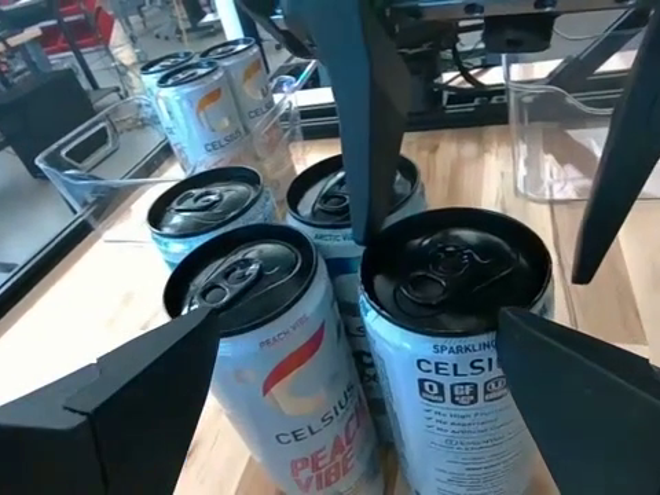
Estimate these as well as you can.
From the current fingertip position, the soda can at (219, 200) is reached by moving 5cm to the left, 1cm up and 9cm forward.
